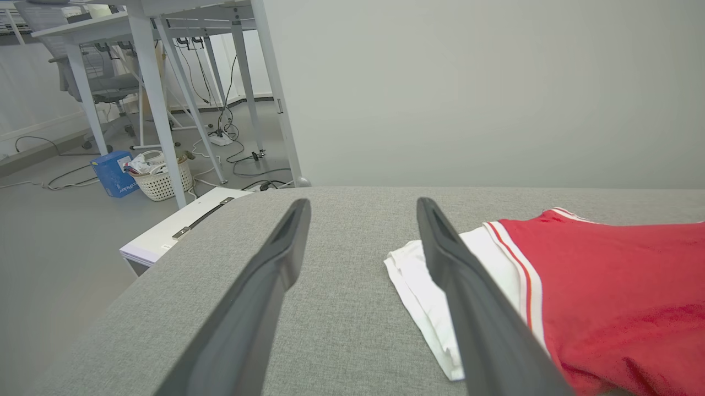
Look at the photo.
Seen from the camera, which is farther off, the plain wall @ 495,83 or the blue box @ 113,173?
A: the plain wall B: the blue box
B
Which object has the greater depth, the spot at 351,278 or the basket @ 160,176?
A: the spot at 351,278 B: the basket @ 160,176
B
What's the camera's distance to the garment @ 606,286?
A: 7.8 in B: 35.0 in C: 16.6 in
A
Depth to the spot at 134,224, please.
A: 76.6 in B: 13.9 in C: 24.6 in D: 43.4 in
D
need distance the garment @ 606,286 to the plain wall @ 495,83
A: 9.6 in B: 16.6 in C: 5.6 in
B
